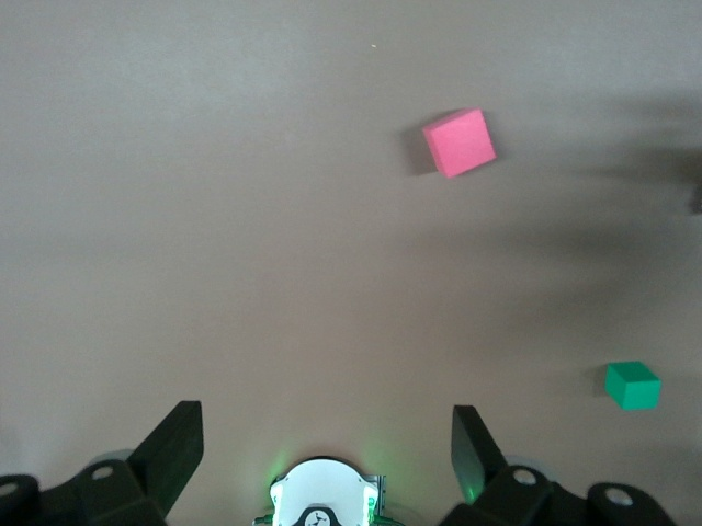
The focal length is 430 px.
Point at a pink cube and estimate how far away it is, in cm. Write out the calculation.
Position in the image: (459, 141)
Edges: (432, 153), (487, 131)
Span in the image = sqrt((487 - 432)^2 + (153 - 131)^2) = 59 px
Actual span ≈ 6.5 cm
Distance = focal length * actual span / span in the image = 430 * 6.5 / 59 = 47.4 cm
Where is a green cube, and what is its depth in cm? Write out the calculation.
Position in the image: (632, 384)
Edges: (633, 362), (633, 409)
Span in the image = 409 - 362 = 47 px
Actual span ≈ 7.0 cm
Distance = focal length * actual span / span in the image = 430 * 7.0 / 47 = 64.0 cm
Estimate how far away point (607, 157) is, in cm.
54.4
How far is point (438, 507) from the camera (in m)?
0.767
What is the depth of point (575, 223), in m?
0.575
